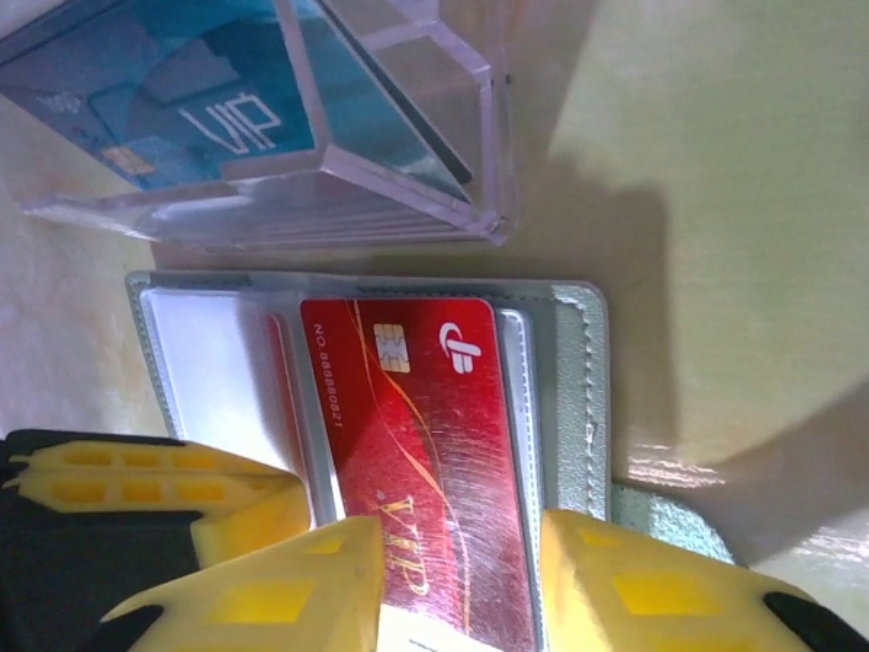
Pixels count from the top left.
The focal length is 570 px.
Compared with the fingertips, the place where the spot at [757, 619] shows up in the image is lower.
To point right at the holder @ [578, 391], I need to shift 22 mm to the right and 16 mm up.
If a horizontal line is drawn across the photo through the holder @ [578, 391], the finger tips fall below it.
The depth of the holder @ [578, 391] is 105 mm.
